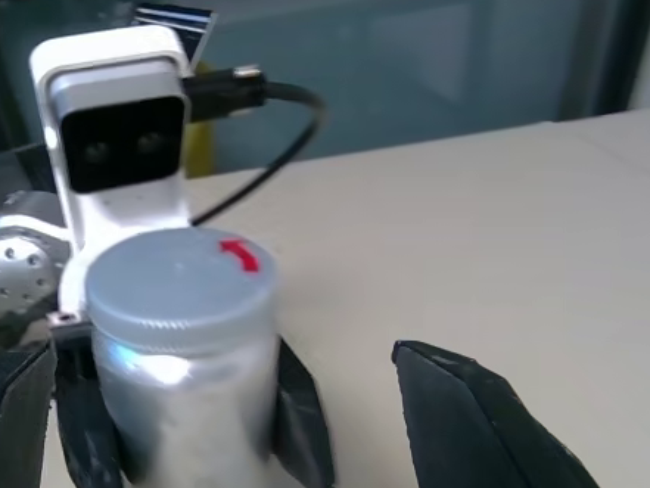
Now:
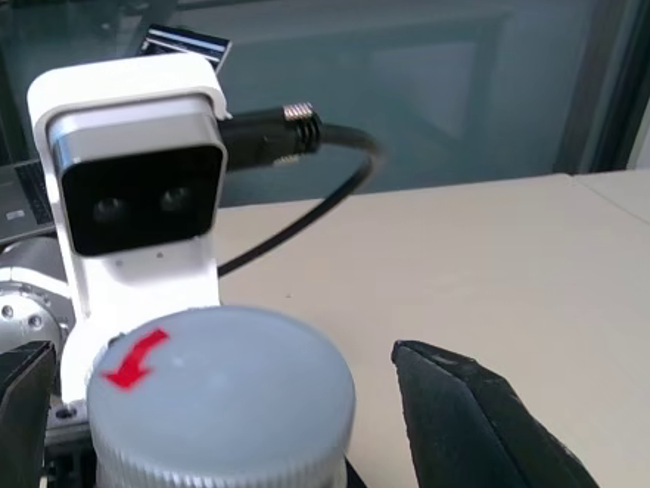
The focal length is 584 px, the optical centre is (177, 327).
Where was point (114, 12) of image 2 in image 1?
[108, 0]
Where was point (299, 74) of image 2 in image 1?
[291, 46]
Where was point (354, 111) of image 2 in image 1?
[348, 79]
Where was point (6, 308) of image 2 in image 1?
[9, 251]
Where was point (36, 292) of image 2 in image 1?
[35, 236]
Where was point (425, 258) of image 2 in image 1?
[413, 209]
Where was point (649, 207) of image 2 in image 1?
[635, 146]
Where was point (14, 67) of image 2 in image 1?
[11, 60]
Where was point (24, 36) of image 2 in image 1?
[19, 26]
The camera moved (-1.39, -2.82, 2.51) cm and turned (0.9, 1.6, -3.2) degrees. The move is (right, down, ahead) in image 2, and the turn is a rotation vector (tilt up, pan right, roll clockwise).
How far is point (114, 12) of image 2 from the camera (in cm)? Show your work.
In image 1: (108, 0)
Lens distortion: small
Without the rotation = (108, 0) rotated by (-0.9, -1.6, 3.2) degrees = (110, 7)
Shift in y = 7 - 12 = -5 px, too small to triangulate
Estimated depth: about 92.3 cm
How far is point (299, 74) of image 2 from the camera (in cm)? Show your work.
In image 1: (291, 46)
Lens distortion: small
Without the rotation = (291, 46) rotated by (-0.9, -1.6, 3.2) degrees = (288, 65)
Shift in x = 288 - 299 = -11 px
Pixels from centre = 288 - 177 = 111 px
Depth = (focal length * move right - pixels from centre * move ahead) / shift = (584 * (-1.39) - 111 * 2.51) / (-11) = (-811.76 - 278.61) / (-11) = -1090.37 / (-11) = 99.1 cm
